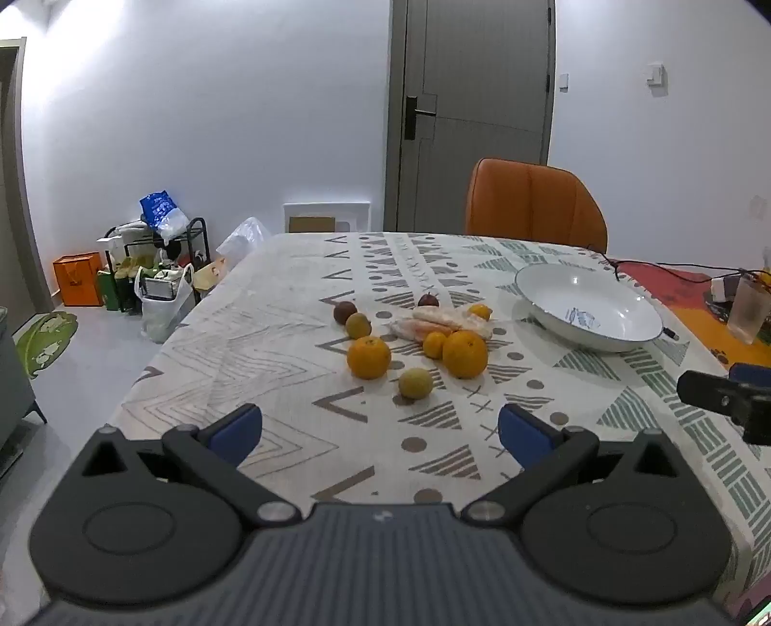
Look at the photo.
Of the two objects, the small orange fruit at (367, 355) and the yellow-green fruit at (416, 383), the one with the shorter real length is the yellow-green fruit.
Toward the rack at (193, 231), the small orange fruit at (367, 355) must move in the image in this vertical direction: up.
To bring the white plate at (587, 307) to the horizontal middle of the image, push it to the left.
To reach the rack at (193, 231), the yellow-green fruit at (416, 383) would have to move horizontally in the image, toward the left.
